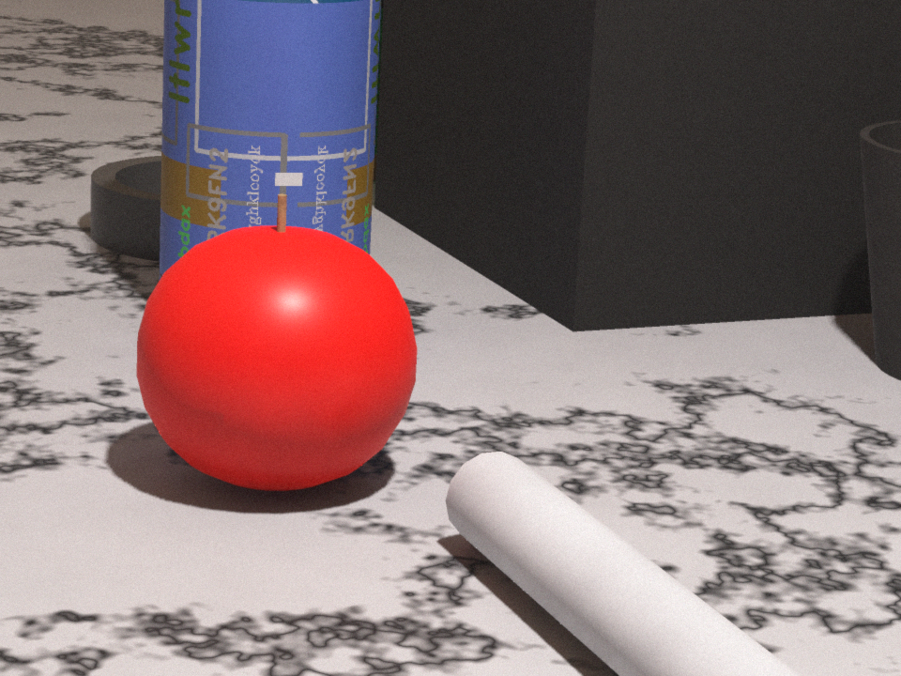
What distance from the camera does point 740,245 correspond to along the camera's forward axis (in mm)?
824

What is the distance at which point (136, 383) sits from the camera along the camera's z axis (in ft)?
2.364

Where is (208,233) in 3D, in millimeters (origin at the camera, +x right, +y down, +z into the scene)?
(-82, -35, 770)

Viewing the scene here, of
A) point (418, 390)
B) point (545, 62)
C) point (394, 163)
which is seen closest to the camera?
point (418, 390)

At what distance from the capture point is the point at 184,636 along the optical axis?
532 mm

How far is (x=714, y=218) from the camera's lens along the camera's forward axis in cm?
81.7

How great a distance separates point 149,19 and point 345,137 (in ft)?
2.480

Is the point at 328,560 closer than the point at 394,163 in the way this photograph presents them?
Yes

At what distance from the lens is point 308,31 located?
2.461 ft

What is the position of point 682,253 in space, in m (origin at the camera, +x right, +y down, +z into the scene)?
(0.083, -0.030, 0.816)

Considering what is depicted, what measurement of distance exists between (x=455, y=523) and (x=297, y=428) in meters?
0.049

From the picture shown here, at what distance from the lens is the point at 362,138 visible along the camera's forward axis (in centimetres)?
77.8

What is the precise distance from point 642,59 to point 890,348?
0.131 meters

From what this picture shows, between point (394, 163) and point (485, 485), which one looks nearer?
point (485, 485)

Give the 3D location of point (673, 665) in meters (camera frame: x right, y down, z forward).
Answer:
(0.047, 0.070, 0.484)

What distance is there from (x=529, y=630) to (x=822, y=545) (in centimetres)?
10.6

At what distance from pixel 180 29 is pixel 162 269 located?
8.6 centimetres

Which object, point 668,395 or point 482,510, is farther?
point 668,395

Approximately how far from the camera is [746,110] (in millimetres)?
810

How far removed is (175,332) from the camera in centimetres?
60.2

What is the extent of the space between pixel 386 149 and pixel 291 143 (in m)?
0.210

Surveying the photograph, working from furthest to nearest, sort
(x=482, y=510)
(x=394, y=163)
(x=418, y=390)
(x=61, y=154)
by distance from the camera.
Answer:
(x=61, y=154) > (x=394, y=163) > (x=418, y=390) > (x=482, y=510)

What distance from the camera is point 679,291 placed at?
819mm
